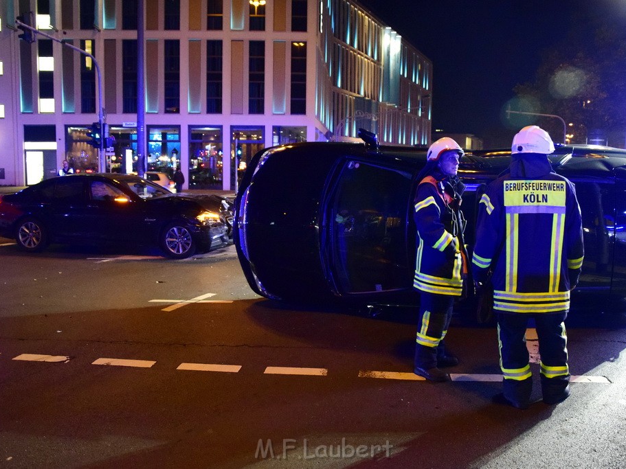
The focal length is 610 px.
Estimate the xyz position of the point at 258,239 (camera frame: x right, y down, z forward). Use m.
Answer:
(-0.58, 0.05, 6.53)

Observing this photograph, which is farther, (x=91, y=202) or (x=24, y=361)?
(x=91, y=202)

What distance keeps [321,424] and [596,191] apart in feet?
11.4

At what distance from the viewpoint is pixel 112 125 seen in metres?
40.8

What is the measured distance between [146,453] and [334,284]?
2956mm

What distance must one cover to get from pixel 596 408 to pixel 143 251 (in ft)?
31.2

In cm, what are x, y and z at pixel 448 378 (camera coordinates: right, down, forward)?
(105, 111, 474)

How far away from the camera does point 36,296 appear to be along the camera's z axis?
786cm

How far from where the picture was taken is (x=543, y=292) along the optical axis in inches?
159

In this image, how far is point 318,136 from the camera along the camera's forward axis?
44.0 metres

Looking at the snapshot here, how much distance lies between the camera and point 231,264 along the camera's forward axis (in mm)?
10534

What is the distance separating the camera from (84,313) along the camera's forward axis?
6988 mm

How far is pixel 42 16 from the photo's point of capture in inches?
1621

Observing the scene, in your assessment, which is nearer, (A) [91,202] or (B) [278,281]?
(B) [278,281]

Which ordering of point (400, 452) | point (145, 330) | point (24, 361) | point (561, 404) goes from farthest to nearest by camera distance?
1. point (145, 330)
2. point (24, 361)
3. point (561, 404)
4. point (400, 452)

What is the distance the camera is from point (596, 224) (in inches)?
222

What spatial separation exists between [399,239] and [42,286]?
211 inches

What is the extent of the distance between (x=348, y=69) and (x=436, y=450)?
54543 millimetres

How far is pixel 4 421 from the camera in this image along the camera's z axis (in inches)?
160

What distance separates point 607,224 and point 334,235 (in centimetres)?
254

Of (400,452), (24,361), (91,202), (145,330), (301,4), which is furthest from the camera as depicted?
(301,4)

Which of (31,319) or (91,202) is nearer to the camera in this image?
(31,319)

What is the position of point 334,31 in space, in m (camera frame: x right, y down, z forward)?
(1.75, -16.60, 50.26)
